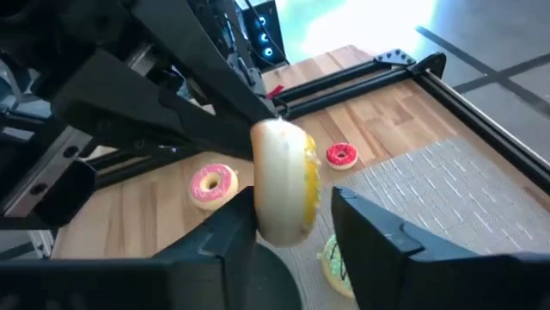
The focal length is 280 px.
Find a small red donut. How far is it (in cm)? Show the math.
Position in the image: (341, 155)
Opposite edges: (325, 156), (357, 156)
Apparent size = 357 - 325 = 32 px
True size ≈ 5.2 cm
Distance = focal length * true size / apparent size = 280 * 5.2 / 32 = 45.5 cm
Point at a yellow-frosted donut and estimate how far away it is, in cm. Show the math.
Position in the image: (285, 182)
Opposite edges: (254, 184), (318, 181)
Apparent size = sqrt((318 - 254)^2 + (184 - 181)^2) = 64 px
True size ≈ 2.1 cm
Distance = focal length * true size / apparent size = 280 * 2.1 / 64 = 9.2 cm
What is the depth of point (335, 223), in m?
0.103
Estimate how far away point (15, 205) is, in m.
0.114
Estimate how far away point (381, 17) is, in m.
2.429
